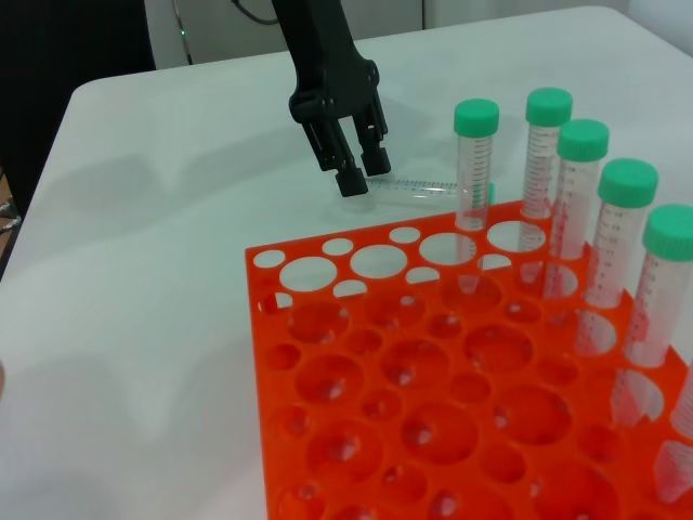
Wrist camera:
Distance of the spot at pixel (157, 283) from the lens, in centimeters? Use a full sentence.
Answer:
The spot at pixel (157, 283) sits 42.9 centimeters from the camera.
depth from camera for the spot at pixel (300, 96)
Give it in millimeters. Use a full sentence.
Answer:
The camera is separated from the spot at pixel (300, 96) by 444 millimeters.
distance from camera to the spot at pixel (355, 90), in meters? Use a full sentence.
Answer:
Measured from the camera, the spot at pixel (355, 90) is 0.458 meters away.
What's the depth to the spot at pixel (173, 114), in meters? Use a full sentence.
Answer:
Seen from the camera, the spot at pixel (173, 114) lies at a depth of 0.624 meters.
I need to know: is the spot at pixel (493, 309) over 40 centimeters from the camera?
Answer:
no
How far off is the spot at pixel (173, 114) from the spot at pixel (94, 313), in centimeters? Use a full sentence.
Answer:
The vector from the spot at pixel (94, 313) to the spot at pixel (173, 114) has a length of 27.5 centimeters.
